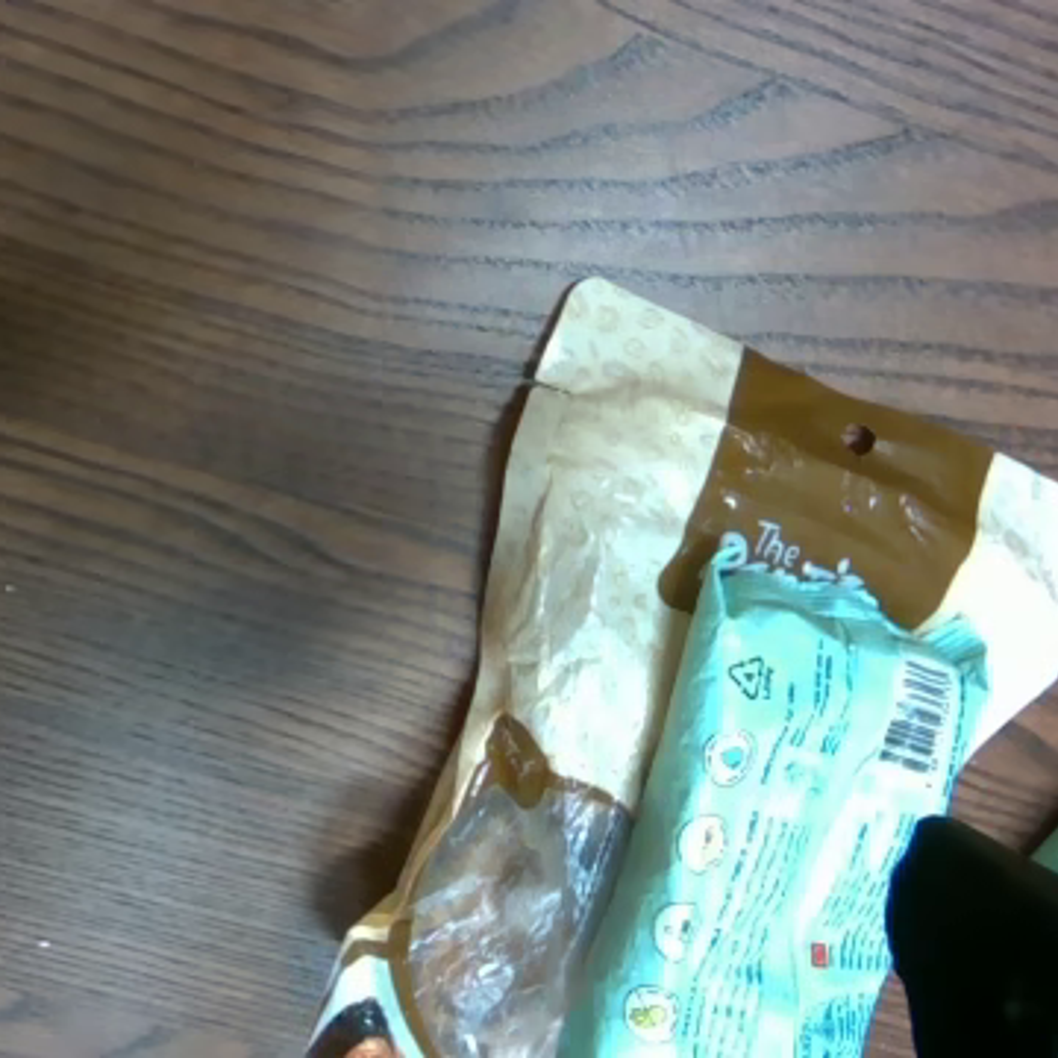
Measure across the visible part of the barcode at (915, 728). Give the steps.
Actual size: about 2.3 cm
Endpoints: (906, 768), (931, 669)
Apparent size = sqrt((931 - 906)^2 + (768 - 669)^2) = 102 px
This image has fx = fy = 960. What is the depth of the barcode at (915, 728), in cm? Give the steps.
Depth = focal length * actual size / apparent size = 960 * 2.3 / 102 = 21.6 cm
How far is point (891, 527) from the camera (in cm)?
22.2
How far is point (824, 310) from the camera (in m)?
0.22
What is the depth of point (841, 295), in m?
0.22
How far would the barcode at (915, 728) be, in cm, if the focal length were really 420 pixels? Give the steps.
Depth = focal length * actual size / apparent size = 420 * 2.3 / 102 = 9.5 cm
